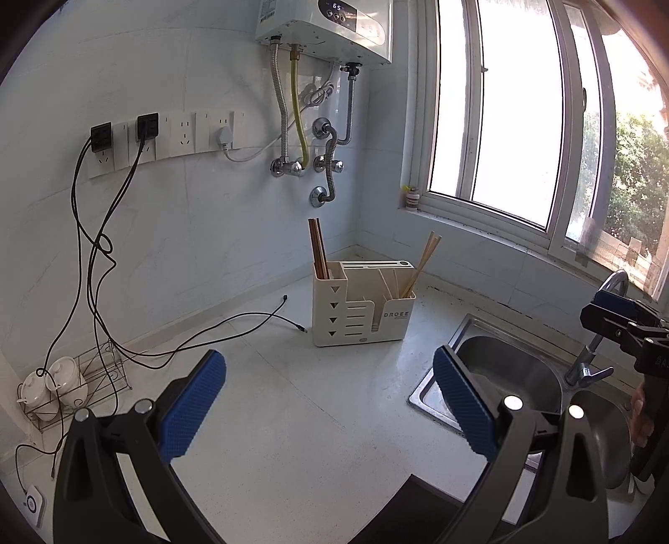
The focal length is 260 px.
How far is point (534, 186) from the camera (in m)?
0.568
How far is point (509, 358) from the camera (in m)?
0.564
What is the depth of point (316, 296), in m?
0.484
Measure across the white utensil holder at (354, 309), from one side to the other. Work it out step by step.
True size ≈ 17.8 cm
Edge pixels: (363, 261), (364, 342)
Size in the image = √((364 - 363)² + (342 - 261)²) = 81 px
